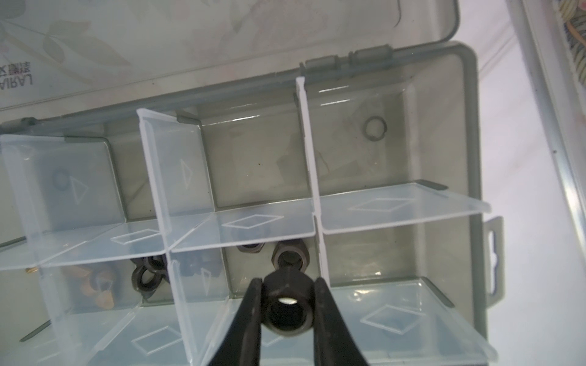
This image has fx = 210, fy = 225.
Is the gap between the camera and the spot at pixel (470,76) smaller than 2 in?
no
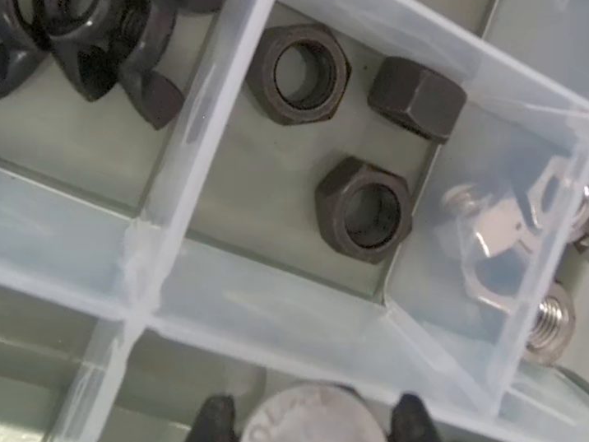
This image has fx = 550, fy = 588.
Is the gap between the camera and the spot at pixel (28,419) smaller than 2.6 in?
no
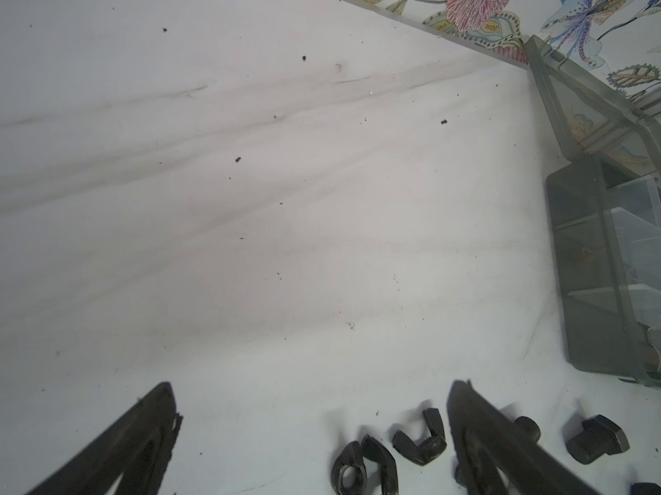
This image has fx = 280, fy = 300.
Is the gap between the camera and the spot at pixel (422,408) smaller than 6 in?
no
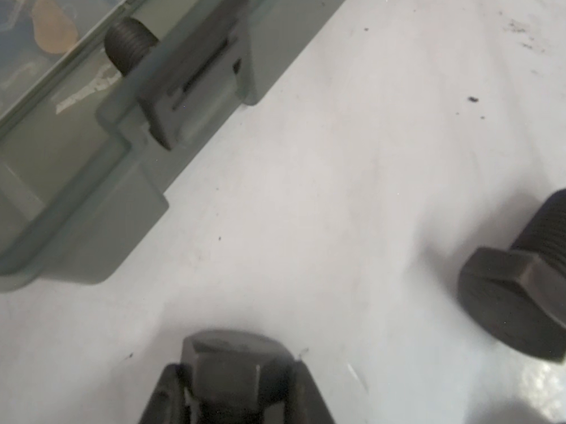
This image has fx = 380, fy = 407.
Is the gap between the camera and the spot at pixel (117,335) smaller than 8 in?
yes
